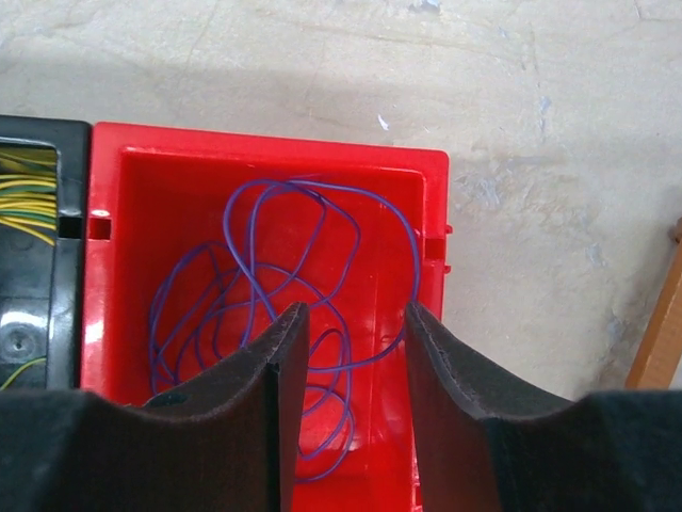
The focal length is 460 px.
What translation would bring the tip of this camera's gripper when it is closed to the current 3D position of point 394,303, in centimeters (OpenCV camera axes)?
(1.9, 0.4, 5.7)

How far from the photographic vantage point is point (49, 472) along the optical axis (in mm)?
32

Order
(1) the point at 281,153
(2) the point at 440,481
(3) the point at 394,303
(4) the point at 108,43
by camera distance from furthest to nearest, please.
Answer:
(4) the point at 108,43 → (3) the point at 394,303 → (1) the point at 281,153 → (2) the point at 440,481

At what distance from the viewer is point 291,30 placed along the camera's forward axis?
0.24 m

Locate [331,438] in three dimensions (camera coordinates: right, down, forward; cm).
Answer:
(-0.4, 9.3, 23.5)

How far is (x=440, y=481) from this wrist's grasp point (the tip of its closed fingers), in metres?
0.07

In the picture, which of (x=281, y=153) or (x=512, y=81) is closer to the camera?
(x=281, y=153)

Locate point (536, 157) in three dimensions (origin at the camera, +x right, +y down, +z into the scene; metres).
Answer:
(0.106, -0.053, 0.247)

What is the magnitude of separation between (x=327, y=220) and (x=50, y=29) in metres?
0.16

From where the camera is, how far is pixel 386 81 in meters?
0.24

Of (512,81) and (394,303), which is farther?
(512,81)

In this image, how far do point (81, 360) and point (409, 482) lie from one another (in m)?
0.12

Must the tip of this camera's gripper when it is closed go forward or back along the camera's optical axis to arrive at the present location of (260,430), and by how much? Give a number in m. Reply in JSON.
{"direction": "back", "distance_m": 0.073}

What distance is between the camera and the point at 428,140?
242 millimetres

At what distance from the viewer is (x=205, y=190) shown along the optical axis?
0.610 ft

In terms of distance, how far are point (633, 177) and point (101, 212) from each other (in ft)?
0.86

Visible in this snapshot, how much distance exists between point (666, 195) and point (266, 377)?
0.27 meters

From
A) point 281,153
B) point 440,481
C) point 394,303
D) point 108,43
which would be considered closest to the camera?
point 440,481

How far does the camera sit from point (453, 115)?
0.799 feet

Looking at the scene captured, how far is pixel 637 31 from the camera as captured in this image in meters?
0.25

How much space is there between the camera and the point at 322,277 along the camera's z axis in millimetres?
234

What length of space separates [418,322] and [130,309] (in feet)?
0.34

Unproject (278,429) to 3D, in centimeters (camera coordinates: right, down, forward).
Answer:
(-1.2, 3.4, 9.1)

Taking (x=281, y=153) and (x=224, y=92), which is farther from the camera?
(x=224, y=92)

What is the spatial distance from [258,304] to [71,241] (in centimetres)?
9.5

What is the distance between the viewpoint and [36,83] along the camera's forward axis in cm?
22.7

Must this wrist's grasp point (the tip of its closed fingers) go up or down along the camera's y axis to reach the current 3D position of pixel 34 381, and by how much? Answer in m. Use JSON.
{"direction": "down", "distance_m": 0.041}
